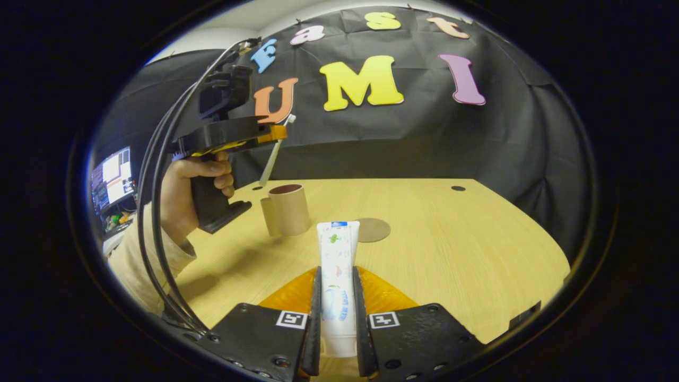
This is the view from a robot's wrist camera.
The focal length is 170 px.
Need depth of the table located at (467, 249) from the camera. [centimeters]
The table located at (467, 249) sits about 23 centimeters away.
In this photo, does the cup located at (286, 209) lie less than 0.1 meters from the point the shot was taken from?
no
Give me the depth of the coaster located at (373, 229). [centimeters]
The camera is 34 centimeters from the coaster located at (373, 229).
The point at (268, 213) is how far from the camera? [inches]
The depth is 12 inches.
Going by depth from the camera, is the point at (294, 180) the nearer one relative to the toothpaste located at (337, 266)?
no
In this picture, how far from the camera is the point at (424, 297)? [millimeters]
Approximately 163 millimeters.
